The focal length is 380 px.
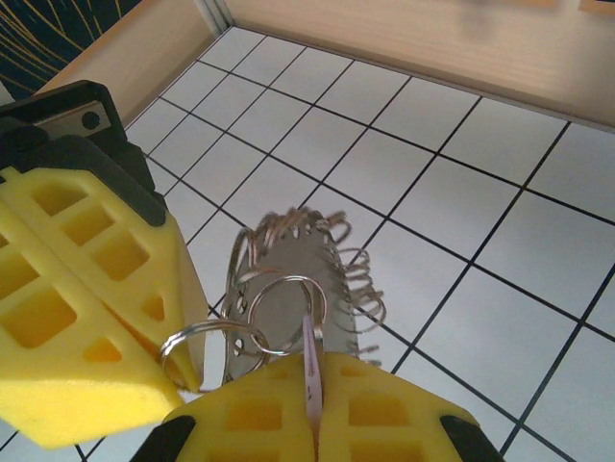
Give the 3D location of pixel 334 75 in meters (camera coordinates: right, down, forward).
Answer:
(0.041, -0.236, 0.562)

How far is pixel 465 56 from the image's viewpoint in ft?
1.51

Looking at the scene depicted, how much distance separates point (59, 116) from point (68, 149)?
0.04 metres

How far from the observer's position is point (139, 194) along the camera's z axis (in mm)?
96

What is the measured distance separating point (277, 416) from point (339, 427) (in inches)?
0.51

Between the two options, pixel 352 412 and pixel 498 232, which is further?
pixel 498 232

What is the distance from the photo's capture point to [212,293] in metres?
0.45

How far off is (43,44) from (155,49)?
0.585ft

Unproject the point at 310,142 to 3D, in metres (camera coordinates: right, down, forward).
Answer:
(0.005, -0.124, 0.512)

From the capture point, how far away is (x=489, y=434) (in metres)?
0.30

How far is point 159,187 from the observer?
1.861 ft

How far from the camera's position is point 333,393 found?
7.1cm

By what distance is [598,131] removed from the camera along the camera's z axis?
39.2 centimetres

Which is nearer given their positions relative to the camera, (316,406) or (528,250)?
(316,406)

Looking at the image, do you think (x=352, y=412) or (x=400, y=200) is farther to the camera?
(x=400, y=200)

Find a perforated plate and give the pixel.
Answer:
(285,253)

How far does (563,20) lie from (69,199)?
0.45 m

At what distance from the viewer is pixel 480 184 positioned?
0.41 m

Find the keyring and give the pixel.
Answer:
(208, 328)
